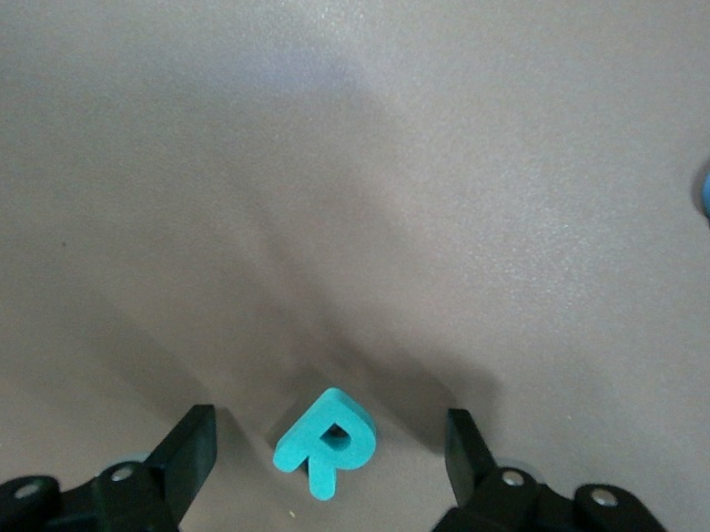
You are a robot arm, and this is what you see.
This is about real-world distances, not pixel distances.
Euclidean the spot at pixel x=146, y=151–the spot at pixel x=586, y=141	13.4 cm.
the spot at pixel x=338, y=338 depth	14.2 cm.
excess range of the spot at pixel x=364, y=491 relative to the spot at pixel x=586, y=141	2.7 cm.
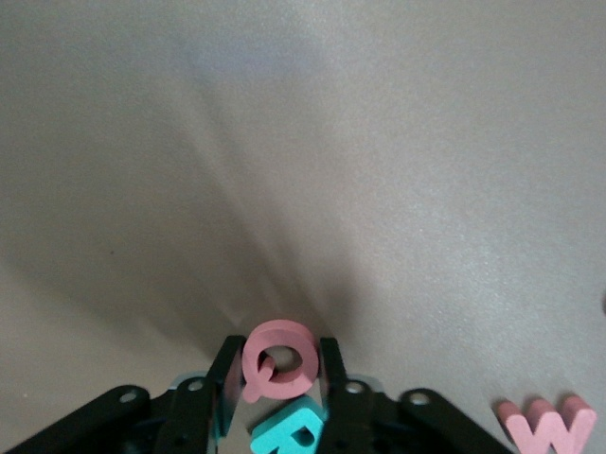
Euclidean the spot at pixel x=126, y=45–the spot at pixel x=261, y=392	14.3 cm.
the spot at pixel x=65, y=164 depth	14.2 cm.
